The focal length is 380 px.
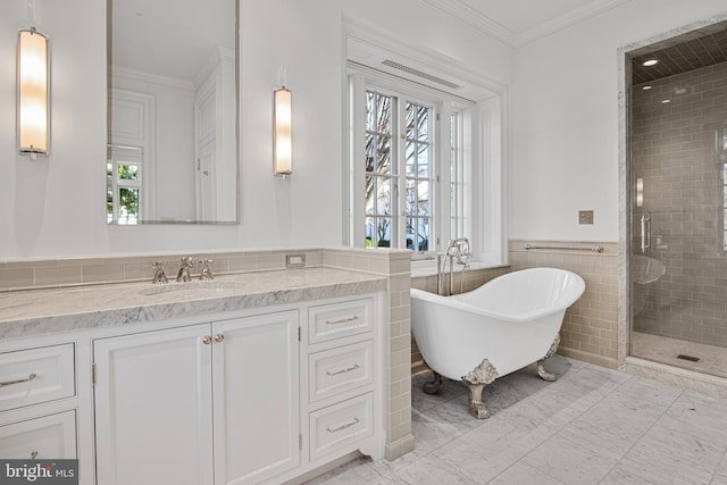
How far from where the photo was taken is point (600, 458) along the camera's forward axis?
1.83 m

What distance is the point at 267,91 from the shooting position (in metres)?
2.17

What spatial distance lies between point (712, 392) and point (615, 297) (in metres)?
0.81

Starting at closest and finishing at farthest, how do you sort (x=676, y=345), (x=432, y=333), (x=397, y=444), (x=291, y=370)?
1. (x=291, y=370)
2. (x=397, y=444)
3. (x=432, y=333)
4. (x=676, y=345)

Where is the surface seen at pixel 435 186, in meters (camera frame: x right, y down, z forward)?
(0.67, -0.52, 3.54)

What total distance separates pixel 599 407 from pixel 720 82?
8.47ft

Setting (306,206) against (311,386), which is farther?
(306,206)

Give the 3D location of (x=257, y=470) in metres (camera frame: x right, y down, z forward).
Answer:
(-0.41, 0.89, 1.48)

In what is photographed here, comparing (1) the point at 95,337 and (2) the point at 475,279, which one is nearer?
(1) the point at 95,337

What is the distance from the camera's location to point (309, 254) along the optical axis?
2.27m

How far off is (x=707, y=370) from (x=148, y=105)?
12.8 ft

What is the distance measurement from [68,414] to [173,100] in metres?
1.47

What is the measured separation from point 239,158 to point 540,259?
2749mm

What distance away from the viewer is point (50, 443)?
1.11m

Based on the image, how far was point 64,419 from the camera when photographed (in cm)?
112

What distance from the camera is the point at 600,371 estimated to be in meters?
2.96

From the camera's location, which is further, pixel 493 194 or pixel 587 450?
pixel 493 194

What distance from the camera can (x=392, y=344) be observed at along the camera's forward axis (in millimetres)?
1826

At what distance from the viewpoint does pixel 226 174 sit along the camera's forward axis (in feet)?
6.75

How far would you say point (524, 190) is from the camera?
3.60 metres

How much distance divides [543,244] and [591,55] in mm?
1614

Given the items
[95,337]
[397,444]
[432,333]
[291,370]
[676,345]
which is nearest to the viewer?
[95,337]

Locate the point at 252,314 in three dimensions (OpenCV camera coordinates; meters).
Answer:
(-0.42, 0.27, 1.45)
